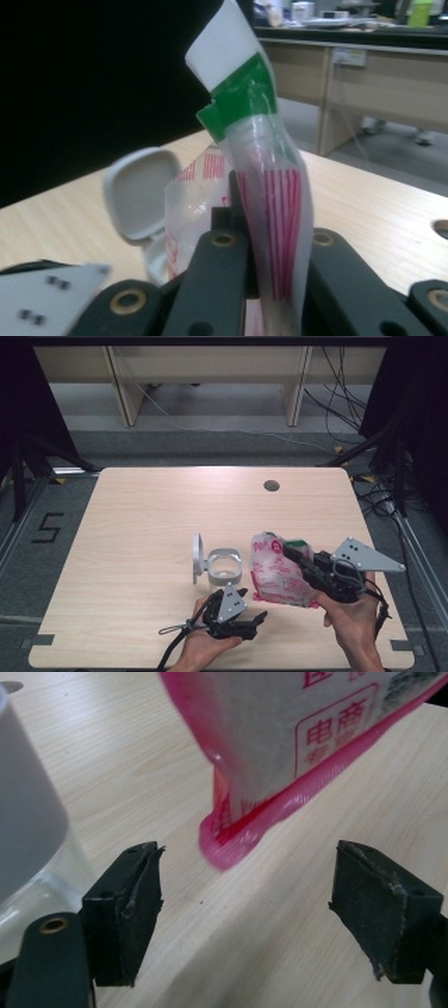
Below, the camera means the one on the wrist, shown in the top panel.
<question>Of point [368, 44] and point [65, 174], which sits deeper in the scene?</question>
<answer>Point [368, 44]</answer>
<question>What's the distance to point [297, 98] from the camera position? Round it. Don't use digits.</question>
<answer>One hundred eighty-seven centimetres</answer>
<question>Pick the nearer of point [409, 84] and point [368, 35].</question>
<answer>Point [368, 35]</answer>
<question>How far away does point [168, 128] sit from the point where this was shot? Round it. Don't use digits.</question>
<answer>One hundred five centimetres</answer>
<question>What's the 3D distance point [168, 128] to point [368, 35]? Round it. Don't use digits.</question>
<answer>Eighty-three centimetres</answer>
